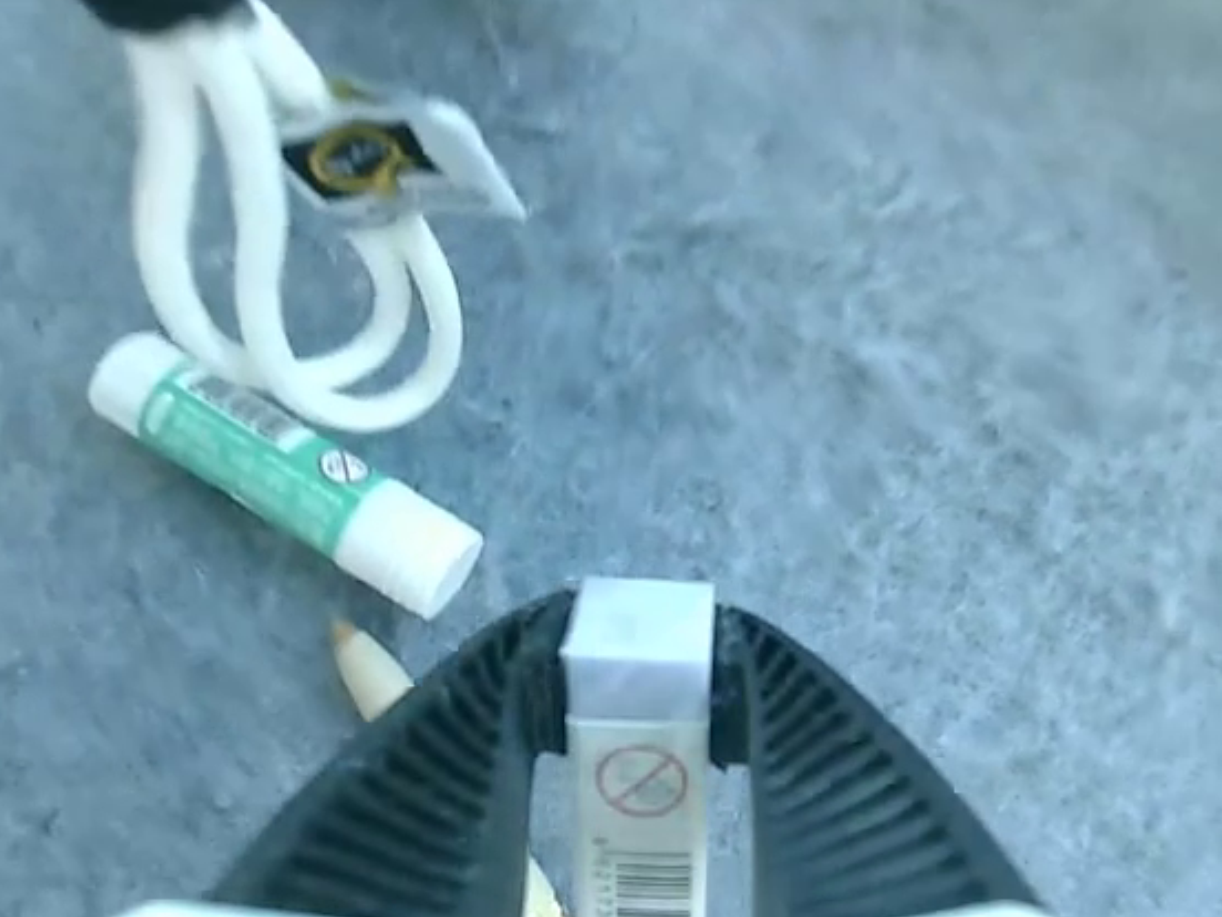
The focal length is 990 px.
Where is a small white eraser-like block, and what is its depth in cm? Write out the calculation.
Location: (636, 782)
Opposite edges: (574, 775), (705, 775)
Size in pixels = 705 - 574 = 131 px
True size: about 1.6 cm
Depth = focal length * true size / size in pixels = 990 * 1.6 / 131 = 12.1 cm
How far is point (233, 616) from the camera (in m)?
0.206
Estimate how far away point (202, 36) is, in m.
0.104
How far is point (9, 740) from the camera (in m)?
0.201
